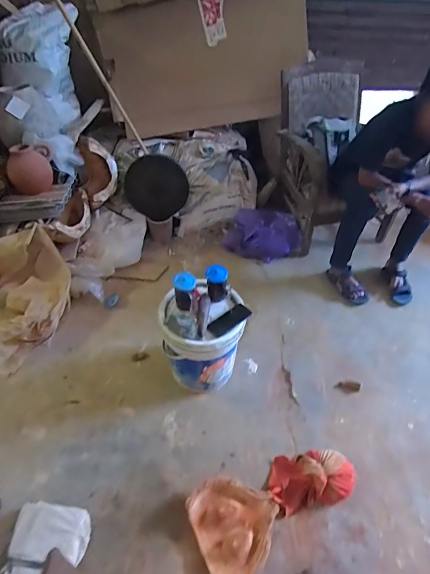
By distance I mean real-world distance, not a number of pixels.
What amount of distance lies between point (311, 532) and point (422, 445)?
19.99 inches

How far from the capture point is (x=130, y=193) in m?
1.878

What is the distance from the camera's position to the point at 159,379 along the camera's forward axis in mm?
1443

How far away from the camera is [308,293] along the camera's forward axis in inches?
69.58

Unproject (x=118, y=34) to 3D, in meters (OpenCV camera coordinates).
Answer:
(-0.497, -1.292, 1.843)

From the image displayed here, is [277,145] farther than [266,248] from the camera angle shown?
Yes

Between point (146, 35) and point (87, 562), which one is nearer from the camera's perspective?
point (87, 562)

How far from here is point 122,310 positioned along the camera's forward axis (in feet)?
5.440

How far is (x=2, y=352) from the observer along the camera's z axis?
1453mm

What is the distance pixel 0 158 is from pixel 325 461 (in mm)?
1750

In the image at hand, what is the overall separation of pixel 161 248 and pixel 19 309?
2.520 ft

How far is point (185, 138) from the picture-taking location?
1.964m

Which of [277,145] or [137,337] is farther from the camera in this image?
[277,145]

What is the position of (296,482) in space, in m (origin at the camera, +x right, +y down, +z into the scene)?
(0.267, 0.637, 1.170)

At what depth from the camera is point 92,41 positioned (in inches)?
71.36

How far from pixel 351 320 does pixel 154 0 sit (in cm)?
186.1

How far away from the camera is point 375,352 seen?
1.556m

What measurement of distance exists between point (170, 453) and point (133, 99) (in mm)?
1865

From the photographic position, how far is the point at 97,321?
162.6 centimetres

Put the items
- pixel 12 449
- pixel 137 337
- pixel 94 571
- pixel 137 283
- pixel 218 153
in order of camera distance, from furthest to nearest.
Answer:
pixel 218 153
pixel 137 283
pixel 137 337
pixel 12 449
pixel 94 571

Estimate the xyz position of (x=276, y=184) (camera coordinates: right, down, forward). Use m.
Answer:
(0.352, -0.584, 2.045)

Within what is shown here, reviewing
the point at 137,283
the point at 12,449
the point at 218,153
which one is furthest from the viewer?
the point at 218,153

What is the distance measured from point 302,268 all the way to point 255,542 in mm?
1245
